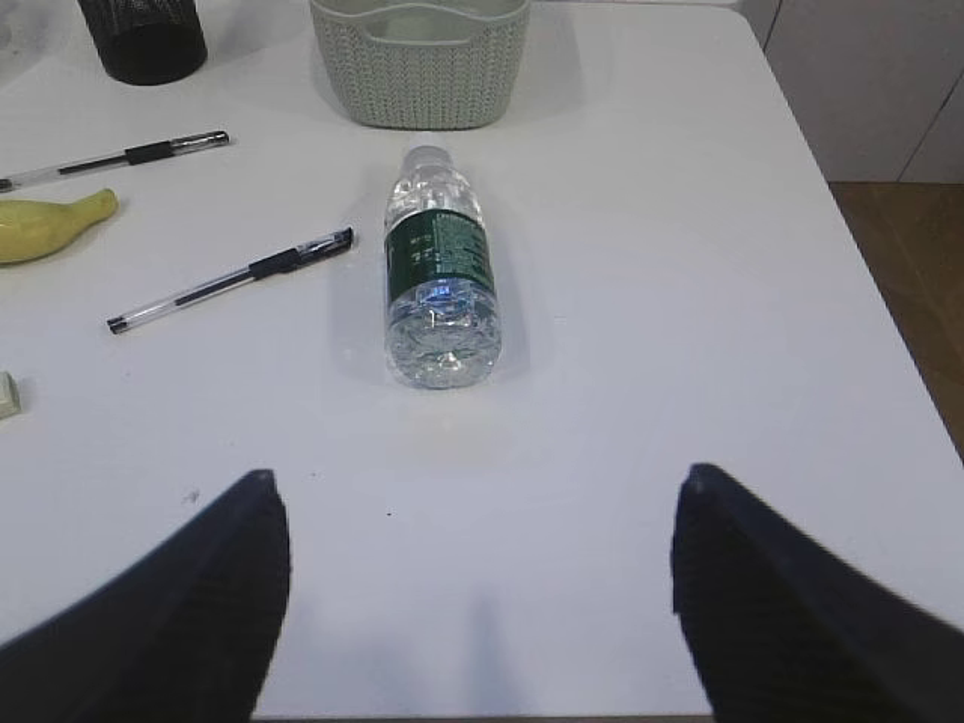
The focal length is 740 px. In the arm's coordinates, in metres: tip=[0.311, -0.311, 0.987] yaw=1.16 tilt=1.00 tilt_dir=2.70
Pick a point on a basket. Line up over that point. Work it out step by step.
Basket: at (416, 67)
Where the gripper would land: (447, 687)
Offset right in the image: about -0.022 m
Offset up in the image: about 0.374 m
Image right, in the arm's axes = (cos(yaw), sin(yaw)) = (cos(1.16), sin(1.16)) = (0.399, 0.917)
Image up, in the arm's axes = (-sin(yaw), cos(yaw)) = (-0.917, 0.399)
Move = offset right * image right + offset up * image up = -0.022 * (0.399, 0.917) + 0.374 * (-0.917, 0.399) = (-0.352, 0.129) m
New position = tip + move = (0.311, -0.311) + (-0.352, 0.129) = (-0.041, -0.182) m
Length of the move = sqrt((-0.352)^2 + 0.129^2) = 0.375 m
Lined up already (within 0.02 m)? 0.375 >= 0.02, so no
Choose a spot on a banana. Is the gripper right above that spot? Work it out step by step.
Banana: at (38, 229)
Where the gripper would land: (447, 687)
Offset right in the image: about -0.239 m
Offset up in the image: about 0.249 m
Image right, in the arm's axes = (cos(yaw), sin(yaw)) = (cos(1.16), sin(1.16)) = (0.399, 0.917)
Image up, in the arm's axes = (-sin(yaw), cos(yaw)) = (-0.917, 0.399)
Move = offset right * image right + offset up * image up = -0.239 * (0.399, 0.917) + 0.249 * (-0.917, 0.399) = (-0.324, -0.120) m
New position = tip + move = (0.311, -0.311) + (-0.324, -0.120) = (-0.013, -0.431) m
Length of the move = sqrt((-0.324)^2 + (-0.120)^2) = 0.346 m
Lined up (within 0.02 m)? 0.346 >= 0.02, so no
